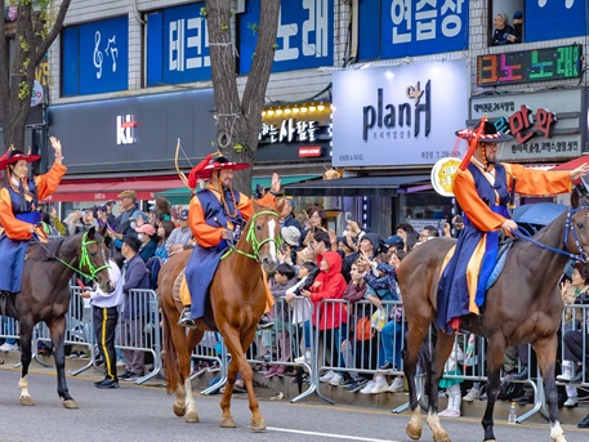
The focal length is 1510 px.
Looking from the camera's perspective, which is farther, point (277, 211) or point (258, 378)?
point (258, 378)

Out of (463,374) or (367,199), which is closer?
(463,374)

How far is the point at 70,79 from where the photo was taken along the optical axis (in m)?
38.3

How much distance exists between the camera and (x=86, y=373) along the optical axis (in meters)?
21.5

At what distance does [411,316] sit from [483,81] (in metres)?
12.7

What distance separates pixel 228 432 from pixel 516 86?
13.3 m

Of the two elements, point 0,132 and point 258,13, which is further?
point 0,132

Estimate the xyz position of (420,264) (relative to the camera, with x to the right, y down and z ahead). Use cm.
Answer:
(117, 41, 1397)

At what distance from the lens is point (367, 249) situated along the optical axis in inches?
698

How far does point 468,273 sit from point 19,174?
243 inches

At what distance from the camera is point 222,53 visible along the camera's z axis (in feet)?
71.9

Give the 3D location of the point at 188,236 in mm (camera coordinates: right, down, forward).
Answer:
(-1452, 213, 20726)

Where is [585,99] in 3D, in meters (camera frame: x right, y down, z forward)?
(4.71, -1.96, 24.29)

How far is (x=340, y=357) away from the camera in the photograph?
17509mm

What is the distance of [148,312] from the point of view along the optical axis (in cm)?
2006

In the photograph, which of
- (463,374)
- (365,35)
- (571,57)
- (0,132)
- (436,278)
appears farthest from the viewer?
(0,132)

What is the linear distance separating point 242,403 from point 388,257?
2.44 m

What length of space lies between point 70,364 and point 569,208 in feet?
36.5

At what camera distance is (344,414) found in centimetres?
1621

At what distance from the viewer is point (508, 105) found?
2541 cm

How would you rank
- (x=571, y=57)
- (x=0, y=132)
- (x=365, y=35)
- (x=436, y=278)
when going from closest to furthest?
(x=436, y=278)
(x=571, y=57)
(x=365, y=35)
(x=0, y=132)

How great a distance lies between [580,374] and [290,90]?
651 inches

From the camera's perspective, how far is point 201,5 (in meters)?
33.1
